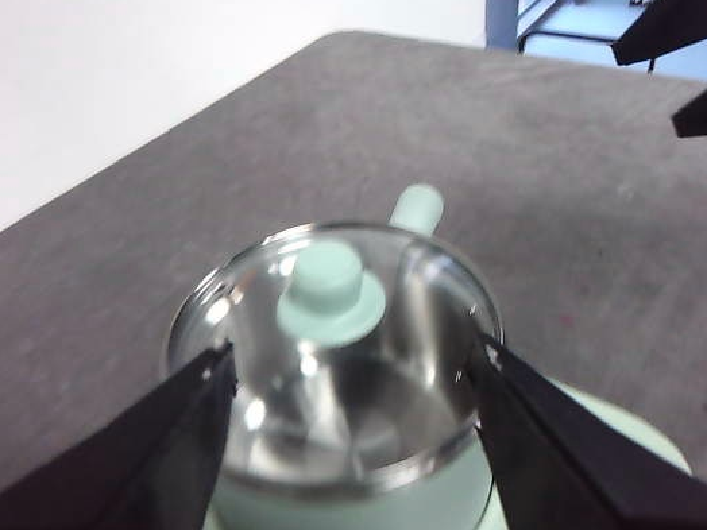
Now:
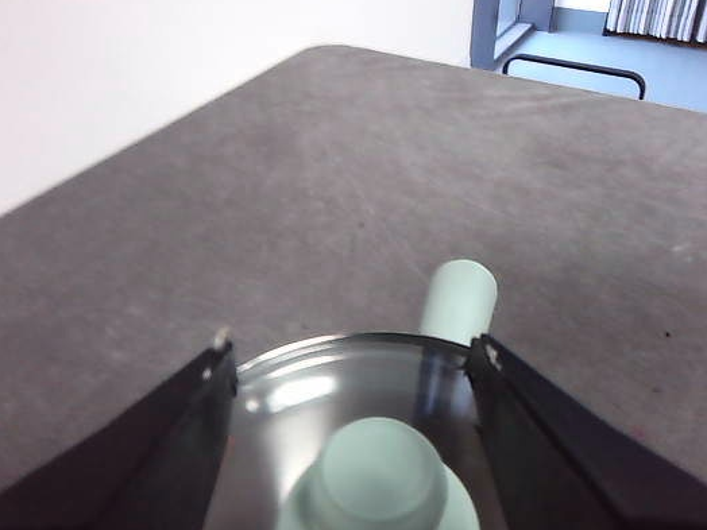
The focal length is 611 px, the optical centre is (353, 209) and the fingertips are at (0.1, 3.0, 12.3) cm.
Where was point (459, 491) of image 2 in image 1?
[373, 280]
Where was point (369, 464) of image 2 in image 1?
[320, 264]
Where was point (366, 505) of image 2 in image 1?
[317, 281]
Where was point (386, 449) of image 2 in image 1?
[331, 258]
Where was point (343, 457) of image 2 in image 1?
[307, 262]
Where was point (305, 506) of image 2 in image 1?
[292, 292]
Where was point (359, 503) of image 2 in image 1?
[315, 280]
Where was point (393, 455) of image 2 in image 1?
[335, 260]
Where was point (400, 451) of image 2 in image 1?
[338, 259]
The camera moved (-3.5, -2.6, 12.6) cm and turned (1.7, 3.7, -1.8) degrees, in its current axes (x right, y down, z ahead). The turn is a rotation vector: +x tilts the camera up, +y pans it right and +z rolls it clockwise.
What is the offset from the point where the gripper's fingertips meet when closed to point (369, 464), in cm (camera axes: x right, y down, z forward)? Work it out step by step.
In image 1: (320, 264)
Lens distortion: small
Corrected for the turn = (320, 264) rotated by (-1.7, -3.7, 1.8) degrees = (278, 281)
Parallax in y = 281 - 464 = -183 px
Pixels from centre = 281 - 209 = 72 px
Depth = (focal length · move down - pixels from centre · move ahead) / parallax = (611 · (-2.6) - 72 · 12.6) / (-183) = (-1588.6 - 907.2) / (-183) = -2495.8 / (-183) = 13.6 cm
Right of the camera = (x - centre x) · depth / focal length = (369 - 353) · 13.6 / 611 = 0.4 cm
Down from the camera = (y - centre y) · depth / focal length = (464 - 209) · 13.6 / 611 = 5.7 cm
Offset = (right, down, depth) - fingertips = (0.4, 5.7, 13.6) - (0.1, 3.0, 12.3) = (0.3, 2.7, 1.3) cm
Between the fingers? no
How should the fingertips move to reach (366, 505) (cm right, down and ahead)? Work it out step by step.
In image 1: (317, 281)
Lens distortion: small
Corrected for the turn = (317, 281) rotated by (-1.7, -3.7, 1.8) degrees = (274, 298)
Parallax in y = 298 - 505 = -207 px
Pixels from centre = 298 - 209 = 89 px
Depth = (focal length · move down - pixels from centre · move ahead) / parallax = (611 · (-2.6) - 89 · 12.6) / (-207) = (-1588.6 - 1121.4) / (-207) = -2710 / (-207) = 13.1 cm
Right of the camera = (x - centre x) · depth / focal length = (366 - 353) · 13.1 / 611 = 0.3 cm
Down from the camera = (y - centre y) · depth / focal length = (505 - 209) · 13.1 / 611 = 6.3 cm
Offset = (right, down, depth) - fingertips = (0.3, 6.3, 13.1) - (0.1, 3.0, 12.3) = (0.2, 3.3, 0.8) cm
Between the fingers? no
